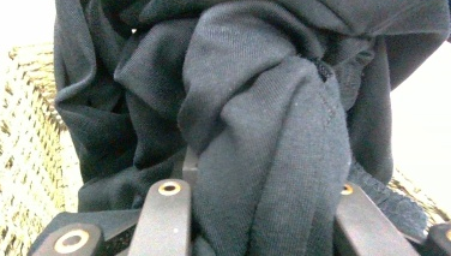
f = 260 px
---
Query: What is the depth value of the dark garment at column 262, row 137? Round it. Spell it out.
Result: six centimetres
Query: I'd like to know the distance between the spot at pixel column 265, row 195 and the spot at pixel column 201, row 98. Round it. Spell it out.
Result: three centimetres
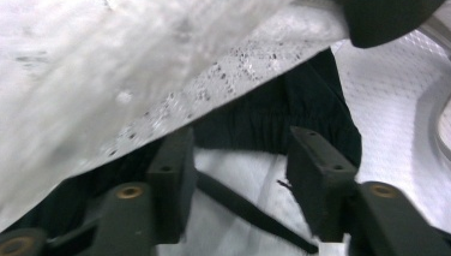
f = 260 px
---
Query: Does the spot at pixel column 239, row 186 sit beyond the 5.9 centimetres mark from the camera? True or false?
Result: true
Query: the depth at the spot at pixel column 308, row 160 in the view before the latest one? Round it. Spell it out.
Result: six centimetres
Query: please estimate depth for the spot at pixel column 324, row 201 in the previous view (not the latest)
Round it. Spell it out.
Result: six centimetres
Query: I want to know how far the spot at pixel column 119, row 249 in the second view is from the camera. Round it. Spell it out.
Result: five centimetres
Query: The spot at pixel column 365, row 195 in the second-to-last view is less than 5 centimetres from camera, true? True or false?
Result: false
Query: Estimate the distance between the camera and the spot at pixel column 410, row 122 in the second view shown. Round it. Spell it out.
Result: eighteen centimetres
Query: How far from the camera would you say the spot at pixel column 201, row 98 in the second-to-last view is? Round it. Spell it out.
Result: seven centimetres
